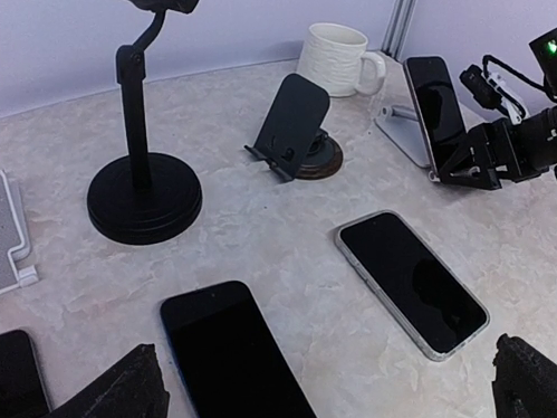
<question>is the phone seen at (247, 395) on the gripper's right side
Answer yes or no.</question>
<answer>No.</answer>
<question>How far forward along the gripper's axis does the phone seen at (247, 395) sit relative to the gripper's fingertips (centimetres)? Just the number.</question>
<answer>7.7</answer>
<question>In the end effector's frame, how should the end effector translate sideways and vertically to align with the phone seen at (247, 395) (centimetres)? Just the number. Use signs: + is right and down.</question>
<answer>-5.0, 14.2</answer>
